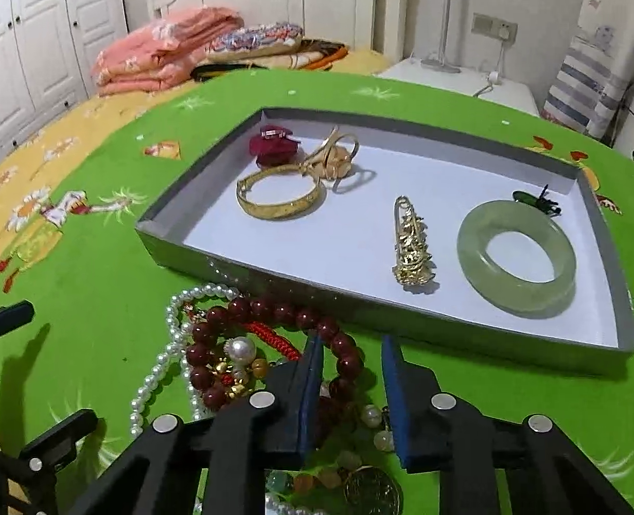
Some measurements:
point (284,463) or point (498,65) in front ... Point (284,463)
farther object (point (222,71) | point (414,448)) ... Point (222,71)
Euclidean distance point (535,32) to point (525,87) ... 24.8 centimeters
